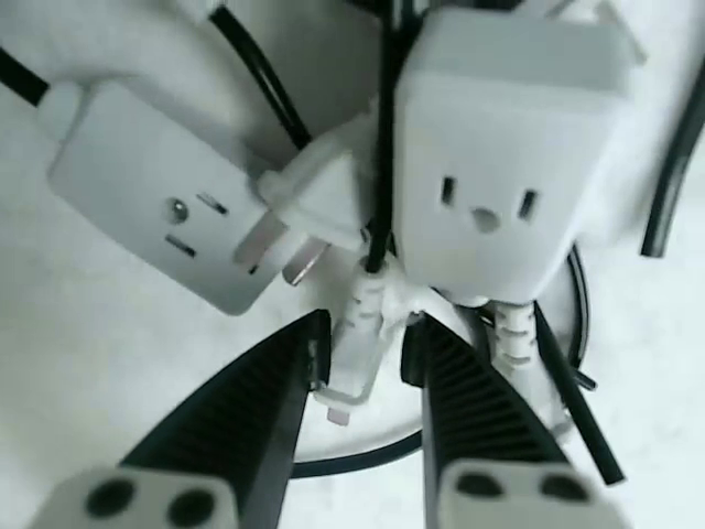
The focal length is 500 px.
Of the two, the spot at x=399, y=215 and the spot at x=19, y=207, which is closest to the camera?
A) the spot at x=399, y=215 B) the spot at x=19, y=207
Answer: A
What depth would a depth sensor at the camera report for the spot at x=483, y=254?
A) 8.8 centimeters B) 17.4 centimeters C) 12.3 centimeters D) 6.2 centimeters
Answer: A
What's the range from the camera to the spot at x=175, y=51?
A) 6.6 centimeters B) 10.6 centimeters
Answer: B
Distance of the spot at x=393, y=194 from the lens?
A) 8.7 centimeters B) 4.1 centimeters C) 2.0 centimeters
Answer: A
